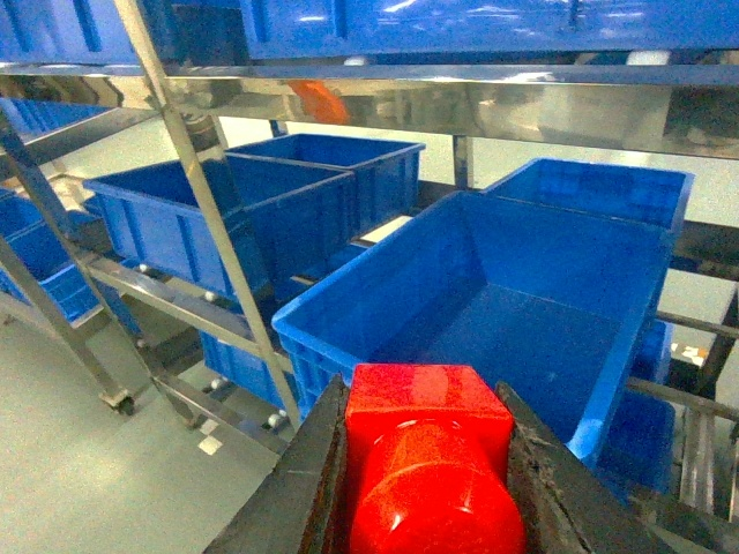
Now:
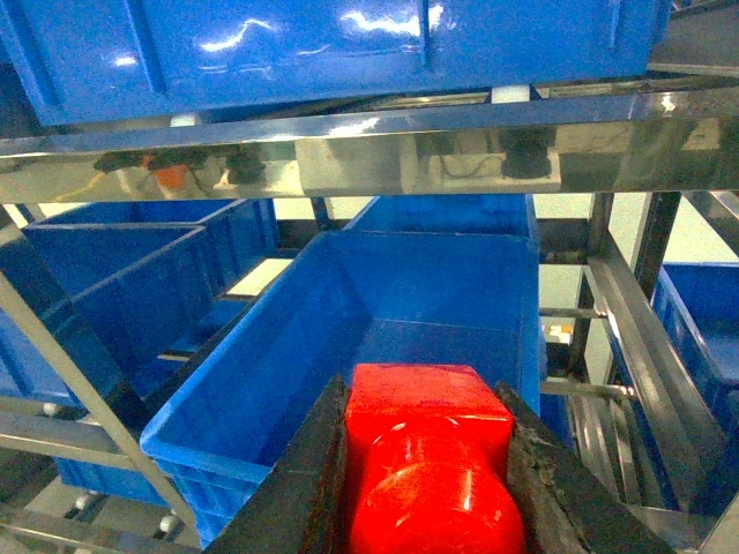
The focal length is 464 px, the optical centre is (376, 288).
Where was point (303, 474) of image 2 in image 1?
on the gripper
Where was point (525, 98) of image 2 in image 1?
[662, 62]
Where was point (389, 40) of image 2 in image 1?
[540, 1]
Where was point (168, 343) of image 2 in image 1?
[304, 267]
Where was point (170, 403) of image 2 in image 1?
[299, 298]
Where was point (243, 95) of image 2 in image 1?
[406, 44]
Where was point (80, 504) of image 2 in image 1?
[214, 385]
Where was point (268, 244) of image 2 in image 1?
[406, 200]
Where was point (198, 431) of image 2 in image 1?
[315, 328]
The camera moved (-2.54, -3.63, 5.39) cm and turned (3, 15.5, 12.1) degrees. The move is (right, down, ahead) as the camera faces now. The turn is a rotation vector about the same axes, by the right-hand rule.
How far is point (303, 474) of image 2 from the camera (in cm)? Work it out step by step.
In image 1: it moves with the camera, so can't triangulate
Depth ≈ 6.8 cm
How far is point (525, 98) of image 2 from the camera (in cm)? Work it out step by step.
In image 1: (662, 62)
Lens distortion: small
With the camera's turn undone = (662, 62) rotated by (-3, -15.5, -12.1) degrees = (464, 77)
Shift in x = 464 - 525 = -61 px
Pixels from centre = 464 - 376 = 88 px
Depth = (focal length · move right - pixels from centre · move ahead) / shift = (464 · (-2.54) - 88 · 5.39) / (-61) = (-1178.56 - 474.32) / (-61) = -1652.88 / (-61) = 27.1 cm
